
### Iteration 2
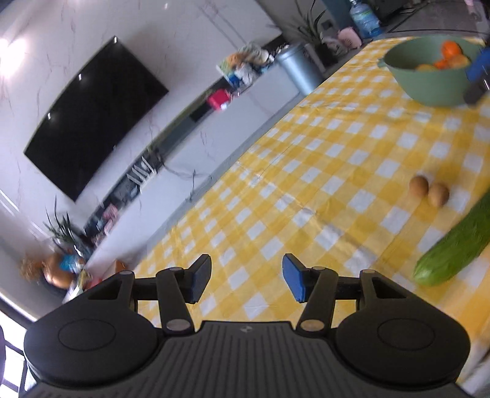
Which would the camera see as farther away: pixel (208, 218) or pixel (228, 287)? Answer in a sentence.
Pixel (208, 218), it's more distant.
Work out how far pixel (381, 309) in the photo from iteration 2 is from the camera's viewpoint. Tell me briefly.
0.061m from the camera.
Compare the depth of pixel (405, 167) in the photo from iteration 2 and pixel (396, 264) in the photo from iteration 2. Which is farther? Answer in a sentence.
Pixel (405, 167) in the photo from iteration 2 is more distant.

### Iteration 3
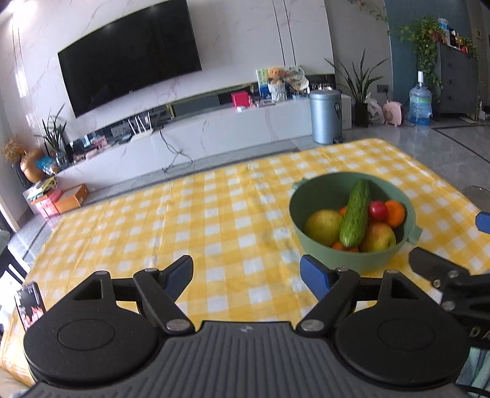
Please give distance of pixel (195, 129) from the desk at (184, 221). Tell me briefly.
Best guess: 1.376m.
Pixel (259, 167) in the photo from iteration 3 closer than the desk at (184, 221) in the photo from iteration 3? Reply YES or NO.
NO
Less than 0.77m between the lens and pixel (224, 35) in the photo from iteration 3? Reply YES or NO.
NO
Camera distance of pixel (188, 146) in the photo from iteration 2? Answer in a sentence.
It's 1.630m away.
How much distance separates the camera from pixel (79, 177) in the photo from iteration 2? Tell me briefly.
1.501m or so.
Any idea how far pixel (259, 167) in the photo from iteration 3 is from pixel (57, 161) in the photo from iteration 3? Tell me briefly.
2.169m
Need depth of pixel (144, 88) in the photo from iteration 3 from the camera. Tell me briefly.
About 1.634m from the camera.
